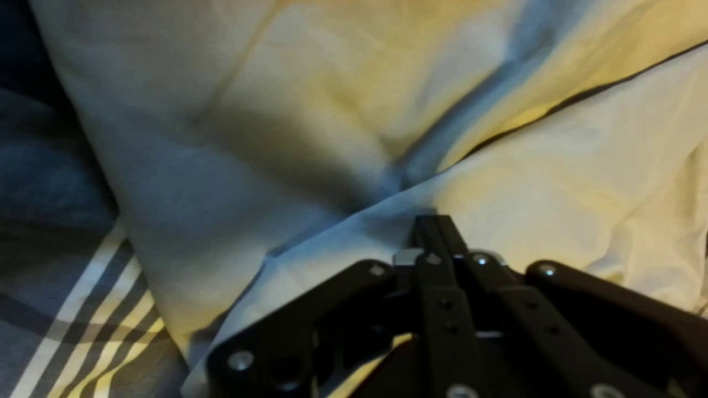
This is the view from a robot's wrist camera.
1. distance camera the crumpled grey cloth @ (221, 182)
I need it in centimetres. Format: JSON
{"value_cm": 13.6}
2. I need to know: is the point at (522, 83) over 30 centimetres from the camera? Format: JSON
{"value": false}
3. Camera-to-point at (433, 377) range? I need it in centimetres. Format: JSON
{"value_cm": 7.2}
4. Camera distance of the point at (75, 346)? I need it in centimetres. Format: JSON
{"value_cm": 15.1}
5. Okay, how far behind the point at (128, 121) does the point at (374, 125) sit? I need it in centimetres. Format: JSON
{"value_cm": 4.0}
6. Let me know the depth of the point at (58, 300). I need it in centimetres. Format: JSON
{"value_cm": 14.0}
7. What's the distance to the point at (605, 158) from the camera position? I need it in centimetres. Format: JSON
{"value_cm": 18.9}
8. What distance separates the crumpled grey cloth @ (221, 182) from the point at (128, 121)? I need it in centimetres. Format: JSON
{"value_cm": 3.3}
